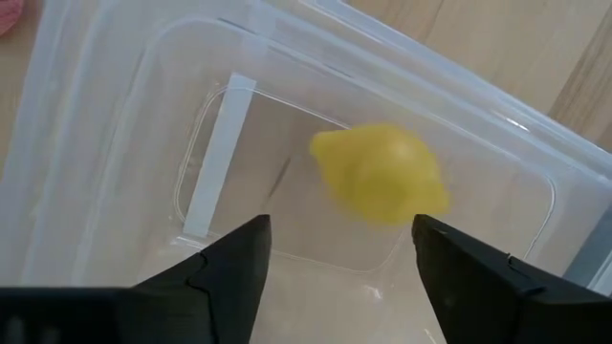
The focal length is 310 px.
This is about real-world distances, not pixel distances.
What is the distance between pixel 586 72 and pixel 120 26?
0.242 metres

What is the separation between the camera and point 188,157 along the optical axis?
5.72 inches

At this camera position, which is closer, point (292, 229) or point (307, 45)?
point (307, 45)

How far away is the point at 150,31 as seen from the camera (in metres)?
0.127

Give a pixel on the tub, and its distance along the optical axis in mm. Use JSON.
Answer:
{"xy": [114, 114], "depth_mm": 134}

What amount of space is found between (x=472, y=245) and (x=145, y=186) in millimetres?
136

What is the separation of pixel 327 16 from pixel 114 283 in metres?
0.166

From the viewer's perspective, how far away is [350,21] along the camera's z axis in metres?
0.142

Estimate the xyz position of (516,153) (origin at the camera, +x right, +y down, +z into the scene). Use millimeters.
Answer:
(124, -13, 183)

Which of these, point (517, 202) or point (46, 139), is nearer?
point (46, 139)

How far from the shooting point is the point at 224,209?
0.156 metres

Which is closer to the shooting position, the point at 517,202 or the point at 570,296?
the point at 570,296

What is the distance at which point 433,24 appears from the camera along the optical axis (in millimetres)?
151

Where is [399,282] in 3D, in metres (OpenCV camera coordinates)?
(0.057, 0.067, 0.193)

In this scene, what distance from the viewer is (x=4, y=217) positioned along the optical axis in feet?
0.447

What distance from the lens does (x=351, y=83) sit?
0.151 metres

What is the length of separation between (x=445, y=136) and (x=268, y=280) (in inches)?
4.99

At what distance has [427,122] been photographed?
0.166m
